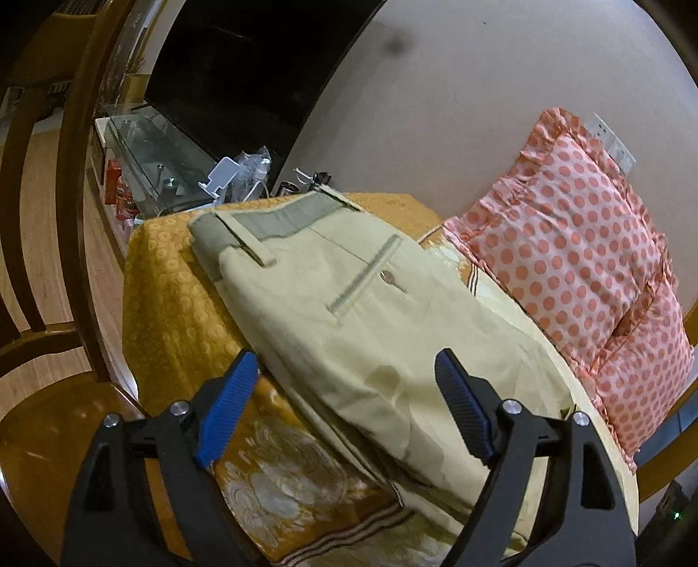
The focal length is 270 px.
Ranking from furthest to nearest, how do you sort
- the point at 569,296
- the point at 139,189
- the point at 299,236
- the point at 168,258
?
the point at 139,189
the point at 569,296
the point at 299,236
the point at 168,258

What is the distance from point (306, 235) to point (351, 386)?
124 mm

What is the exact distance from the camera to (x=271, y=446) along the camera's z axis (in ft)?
0.389

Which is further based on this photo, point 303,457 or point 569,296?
point 569,296

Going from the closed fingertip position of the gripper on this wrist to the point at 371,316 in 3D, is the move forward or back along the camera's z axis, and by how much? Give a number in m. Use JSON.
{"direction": "forward", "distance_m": 0.029}

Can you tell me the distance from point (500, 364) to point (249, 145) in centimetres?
73.9

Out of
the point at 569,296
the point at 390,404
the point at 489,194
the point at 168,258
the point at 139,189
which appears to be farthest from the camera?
the point at 139,189

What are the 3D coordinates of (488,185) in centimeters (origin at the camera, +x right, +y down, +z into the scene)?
(33.7, -24.3, 54.8)

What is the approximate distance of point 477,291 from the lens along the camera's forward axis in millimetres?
366

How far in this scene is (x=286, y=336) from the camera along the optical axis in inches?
4.57

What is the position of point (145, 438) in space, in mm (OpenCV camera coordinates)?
(-62, 46, 54)

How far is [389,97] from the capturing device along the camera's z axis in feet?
1.920

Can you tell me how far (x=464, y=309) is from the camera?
21.9cm

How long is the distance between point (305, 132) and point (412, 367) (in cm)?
80.4

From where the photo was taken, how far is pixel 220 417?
0.071m

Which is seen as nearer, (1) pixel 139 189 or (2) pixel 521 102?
(2) pixel 521 102

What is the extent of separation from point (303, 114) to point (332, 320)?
1.917 feet

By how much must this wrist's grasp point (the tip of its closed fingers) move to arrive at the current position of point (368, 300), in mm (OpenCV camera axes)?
(13, -26, 39)

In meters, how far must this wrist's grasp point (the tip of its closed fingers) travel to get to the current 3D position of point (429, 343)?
0.066

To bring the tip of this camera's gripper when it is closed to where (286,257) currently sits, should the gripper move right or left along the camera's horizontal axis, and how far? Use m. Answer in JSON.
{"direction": "left", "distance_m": 0.037}

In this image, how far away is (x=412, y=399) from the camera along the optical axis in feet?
0.423

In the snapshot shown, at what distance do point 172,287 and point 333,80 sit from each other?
800 millimetres

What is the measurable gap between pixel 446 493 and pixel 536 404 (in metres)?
0.187

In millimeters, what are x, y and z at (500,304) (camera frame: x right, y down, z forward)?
(248, 30, 387)

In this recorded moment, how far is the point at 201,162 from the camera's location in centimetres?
83.1

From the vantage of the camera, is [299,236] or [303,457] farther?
[299,236]

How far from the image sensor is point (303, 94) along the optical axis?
504mm
